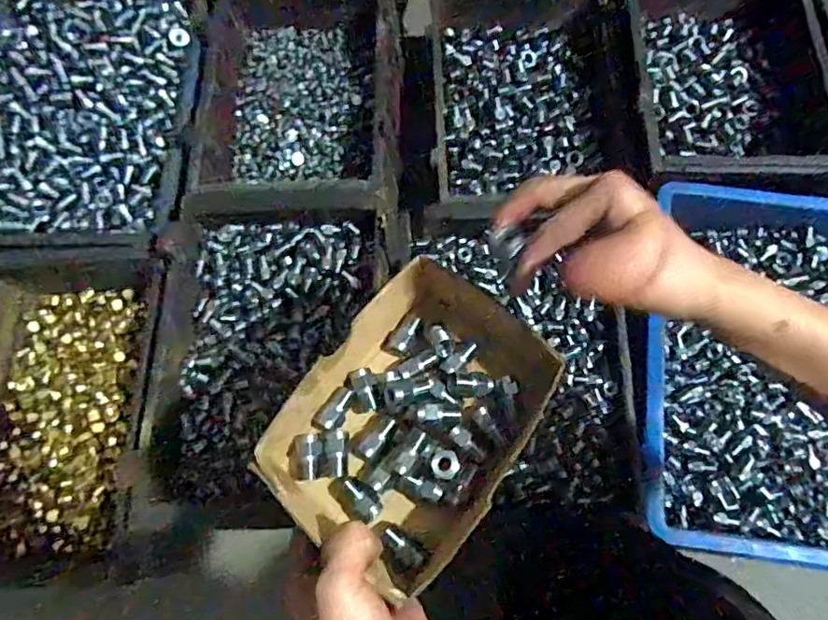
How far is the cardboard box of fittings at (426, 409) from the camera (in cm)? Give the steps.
Edge pixels: (505, 309), (318, 545)
True size ~ 19.1 cm
Size in the image = sqrt((505 - 318)**2 + (545 - 309)**2) = 301 px
Focal length ~ 550 px
Distance = focal length * true size / size in the image = 550 * 19.1 / 301 = 34.9 cm
